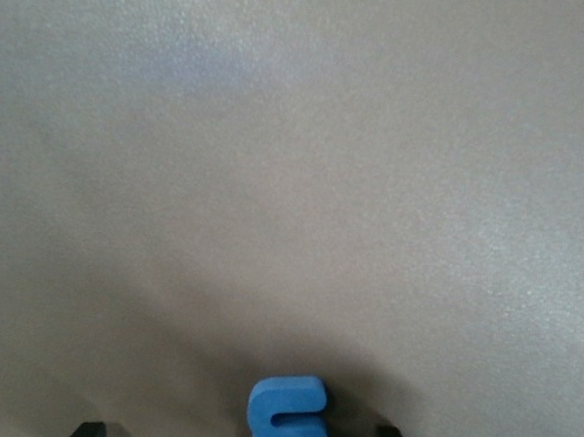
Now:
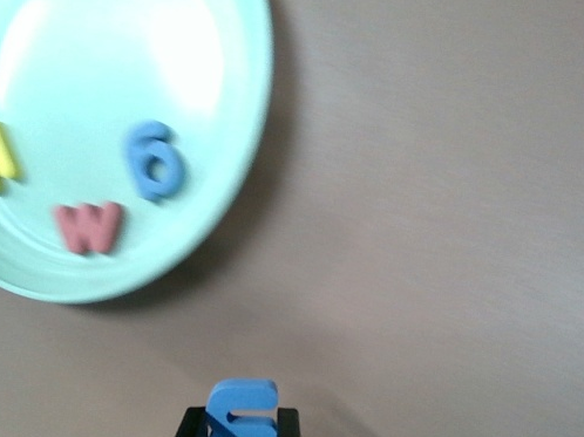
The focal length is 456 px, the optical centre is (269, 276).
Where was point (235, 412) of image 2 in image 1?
moved
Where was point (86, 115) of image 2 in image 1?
out of view
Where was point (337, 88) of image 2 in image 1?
out of view
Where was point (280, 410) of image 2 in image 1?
on the gripper
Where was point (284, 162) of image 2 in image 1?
out of view
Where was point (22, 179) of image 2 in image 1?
out of view
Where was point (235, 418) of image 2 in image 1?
moved
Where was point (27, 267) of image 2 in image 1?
out of view
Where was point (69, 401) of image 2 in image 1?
out of view
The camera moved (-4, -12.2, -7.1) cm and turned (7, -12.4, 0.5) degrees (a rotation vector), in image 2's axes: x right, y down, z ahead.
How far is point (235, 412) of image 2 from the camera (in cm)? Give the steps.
Match in image 1: it moved, so can't triangulate
Depth by eye: about 15.7 cm
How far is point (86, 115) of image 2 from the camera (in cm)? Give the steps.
Match in image 1: out of view, so can't triangulate
Depth by eye: about 22.2 cm
